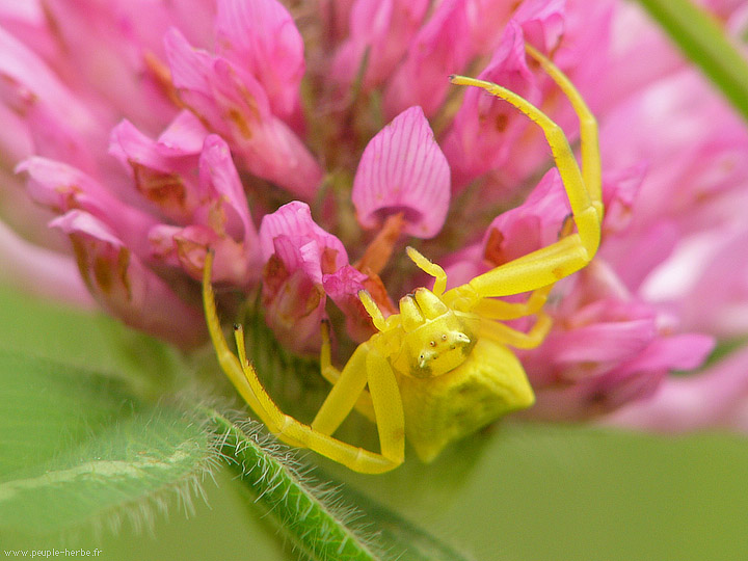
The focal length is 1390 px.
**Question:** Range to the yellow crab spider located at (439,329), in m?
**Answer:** About 0.044 m.

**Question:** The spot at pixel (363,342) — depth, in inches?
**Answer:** About 1.8 in.

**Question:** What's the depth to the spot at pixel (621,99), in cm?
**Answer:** About 5.2 cm.

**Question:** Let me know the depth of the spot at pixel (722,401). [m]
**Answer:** About 0.054 m.

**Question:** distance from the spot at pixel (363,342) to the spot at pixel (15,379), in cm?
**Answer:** About 1.1 cm.

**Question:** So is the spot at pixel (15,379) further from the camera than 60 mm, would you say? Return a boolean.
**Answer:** False

